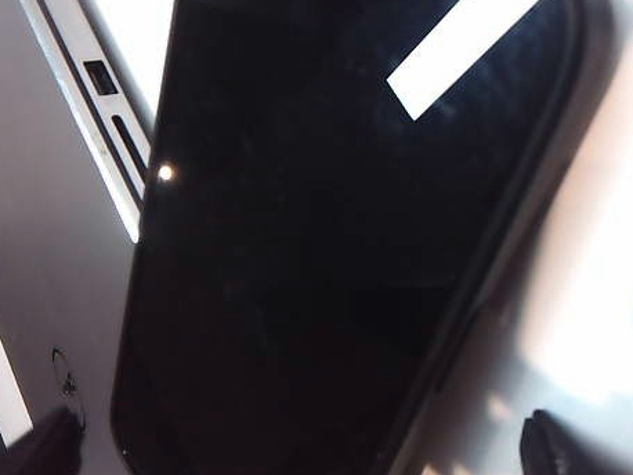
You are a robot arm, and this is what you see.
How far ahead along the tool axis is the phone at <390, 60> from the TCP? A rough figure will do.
About 2 centimeters.

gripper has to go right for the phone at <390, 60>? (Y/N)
Y

